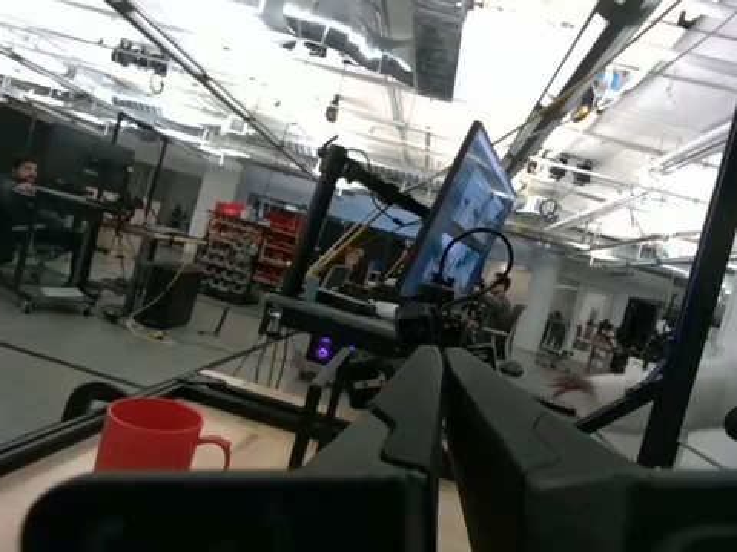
Could you tell me how far apart the spot at pixel 416,325 and the spot at pixel 659,183 really are? Roughly is fine. Use a full sentence.
Answer: The Euclidean distance from the spot at pixel 416,325 to the spot at pixel 659,183 measures 500cm.
which one is more distant the spot at pixel 573,321 or the spot at pixel 657,112
Use a full sentence.
Answer: Of the spot at pixel 573,321 and the spot at pixel 657,112, the one with the larger depth is the spot at pixel 573,321.
Need depth of the spot at pixel 117,57 from the camera. Roughly is fine. Use a full sentence.
Answer: From the look of it, the spot at pixel 117,57 is 511cm from the camera.
